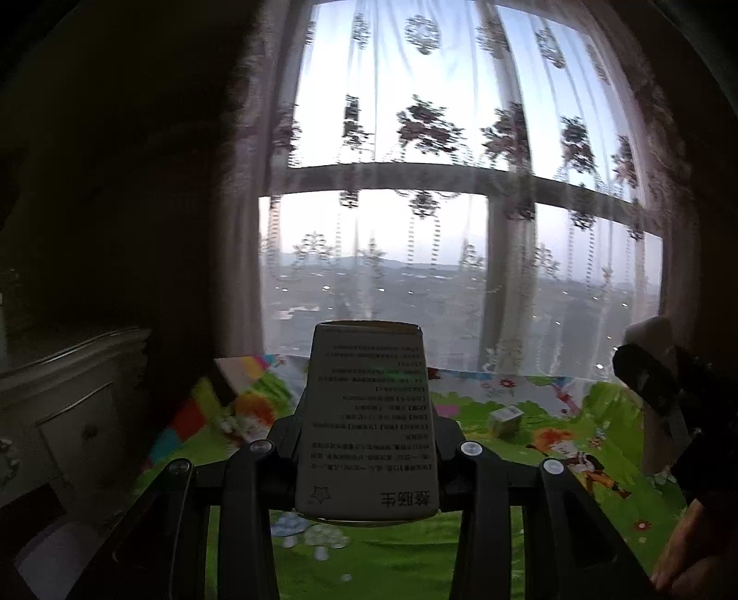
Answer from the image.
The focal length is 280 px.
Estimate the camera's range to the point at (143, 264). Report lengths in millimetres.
472 mm.
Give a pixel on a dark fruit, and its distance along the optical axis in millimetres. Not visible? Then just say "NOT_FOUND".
NOT_FOUND
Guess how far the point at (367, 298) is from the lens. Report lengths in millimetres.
727 mm.
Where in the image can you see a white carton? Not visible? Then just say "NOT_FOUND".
(367, 429)
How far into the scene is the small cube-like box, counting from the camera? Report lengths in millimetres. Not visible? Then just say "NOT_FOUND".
482 mm.
